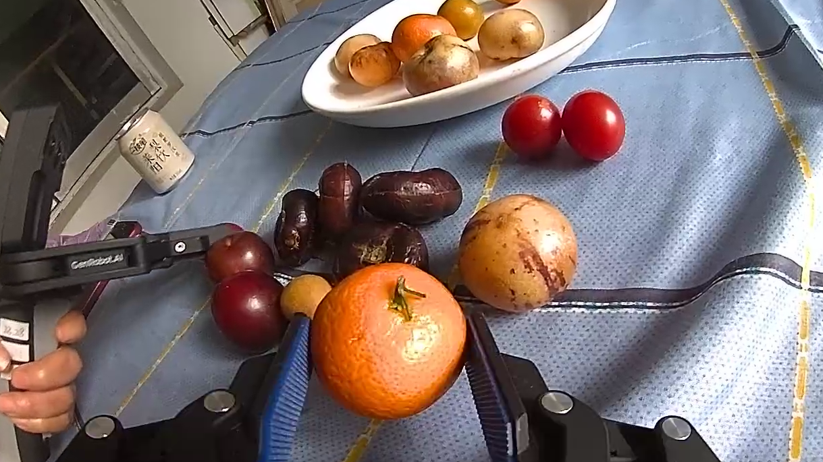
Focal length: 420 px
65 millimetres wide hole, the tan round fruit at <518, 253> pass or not Yep
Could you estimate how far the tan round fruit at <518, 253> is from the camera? 130 millimetres
